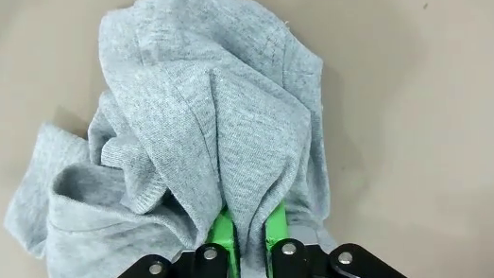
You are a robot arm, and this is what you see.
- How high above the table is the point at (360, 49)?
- 0.0 centimetres.
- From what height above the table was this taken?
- 16.7 centimetres.
